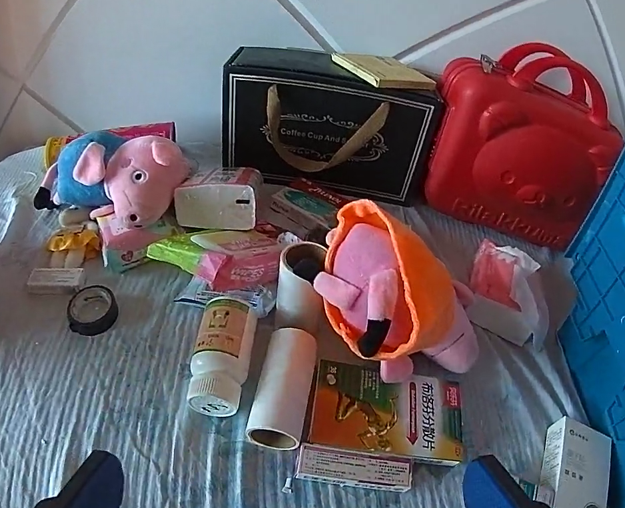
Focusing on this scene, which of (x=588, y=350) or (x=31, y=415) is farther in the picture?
(x=588, y=350)

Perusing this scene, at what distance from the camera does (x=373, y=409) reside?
0.342 m

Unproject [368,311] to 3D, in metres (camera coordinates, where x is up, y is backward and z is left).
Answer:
(-0.040, -0.289, -0.040)

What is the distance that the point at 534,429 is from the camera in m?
0.362

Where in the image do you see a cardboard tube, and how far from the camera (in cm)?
[283, 390], 32.0 cm

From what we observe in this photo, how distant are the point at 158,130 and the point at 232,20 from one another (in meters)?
0.204

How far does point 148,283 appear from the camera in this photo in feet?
1.436

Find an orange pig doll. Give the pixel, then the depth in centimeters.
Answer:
(390, 287), 29.3 centimeters

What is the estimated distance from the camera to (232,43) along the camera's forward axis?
570mm

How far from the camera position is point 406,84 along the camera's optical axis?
48.4cm

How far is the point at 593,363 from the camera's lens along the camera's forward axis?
1.261 feet

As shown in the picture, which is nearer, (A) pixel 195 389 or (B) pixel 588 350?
(A) pixel 195 389

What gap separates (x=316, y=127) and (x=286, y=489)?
43.2 centimetres

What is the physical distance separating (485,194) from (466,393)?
11.11 inches

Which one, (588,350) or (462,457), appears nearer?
(462,457)

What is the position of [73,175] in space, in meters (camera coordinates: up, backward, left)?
(0.103, -0.412, 0.270)

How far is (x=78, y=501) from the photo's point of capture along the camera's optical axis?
0.237ft

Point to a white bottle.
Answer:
(221,353)

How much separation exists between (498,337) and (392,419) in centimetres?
19.2

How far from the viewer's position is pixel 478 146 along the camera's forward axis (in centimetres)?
49.2
